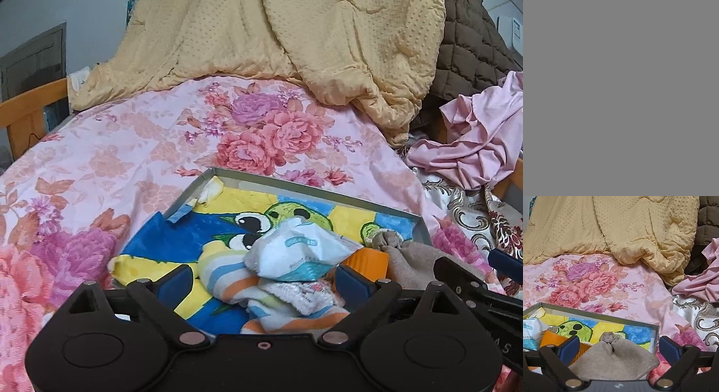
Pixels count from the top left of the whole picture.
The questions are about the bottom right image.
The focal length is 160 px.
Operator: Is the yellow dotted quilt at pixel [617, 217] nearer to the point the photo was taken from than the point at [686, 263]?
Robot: nope
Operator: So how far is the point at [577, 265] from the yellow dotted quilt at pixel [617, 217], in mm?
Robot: 378 mm
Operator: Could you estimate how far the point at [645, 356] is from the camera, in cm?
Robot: 16.1 cm
